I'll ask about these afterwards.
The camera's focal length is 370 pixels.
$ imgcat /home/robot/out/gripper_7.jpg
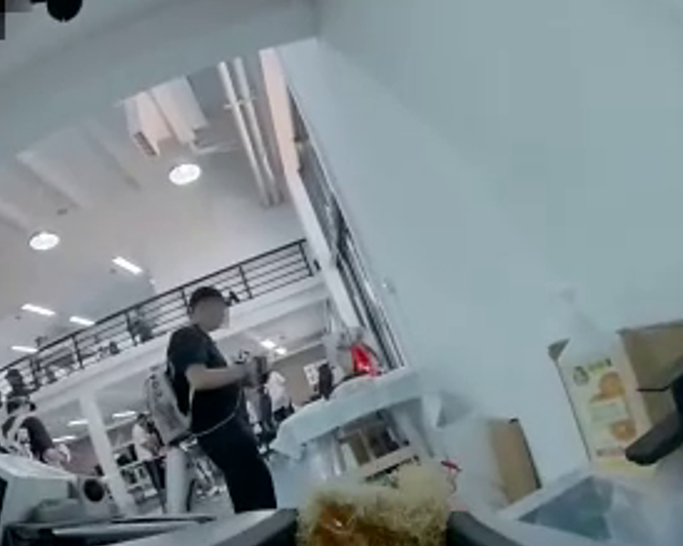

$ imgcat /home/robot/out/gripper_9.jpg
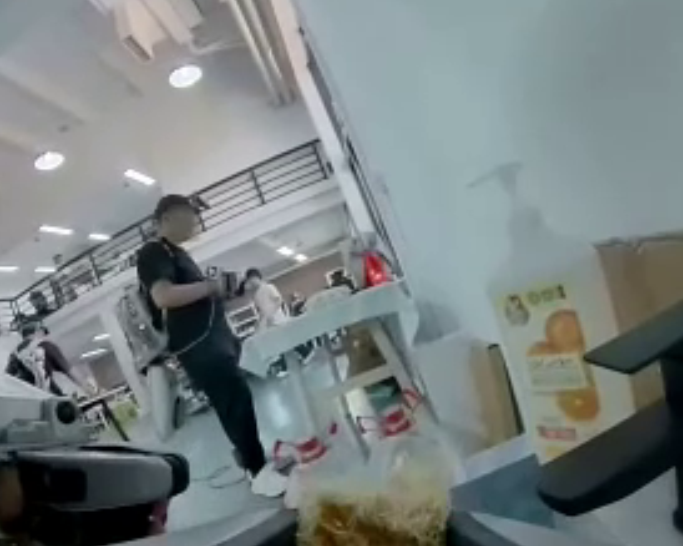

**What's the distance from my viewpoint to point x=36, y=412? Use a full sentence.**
In camera coordinates, point x=36, y=412 has a depth of 22 centimeters.

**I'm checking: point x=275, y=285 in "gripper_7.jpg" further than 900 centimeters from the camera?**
No

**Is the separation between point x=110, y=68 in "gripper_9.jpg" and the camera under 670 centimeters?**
Yes

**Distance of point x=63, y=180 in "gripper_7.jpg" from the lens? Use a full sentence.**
From where the picture was taken, point x=63, y=180 in "gripper_7.jpg" is about 492 centimeters away.

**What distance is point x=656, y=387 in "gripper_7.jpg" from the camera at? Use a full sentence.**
The z-distance from the camera to point x=656, y=387 in "gripper_7.jpg" is 32 centimeters.

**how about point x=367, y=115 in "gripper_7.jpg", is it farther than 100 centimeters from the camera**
Yes

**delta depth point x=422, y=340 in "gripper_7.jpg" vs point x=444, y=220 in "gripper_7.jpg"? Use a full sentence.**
Point x=422, y=340 in "gripper_7.jpg" is farther from the camera than point x=444, y=220 in "gripper_7.jpg" by 73 centimeters.

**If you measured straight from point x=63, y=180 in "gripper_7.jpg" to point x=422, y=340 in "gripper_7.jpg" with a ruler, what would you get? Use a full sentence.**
Going straight from point x=63, y=180 in "gripper_7.jpg" to point x=422, y=340 in "gripper_7.jpg" covers 564 centimeters.

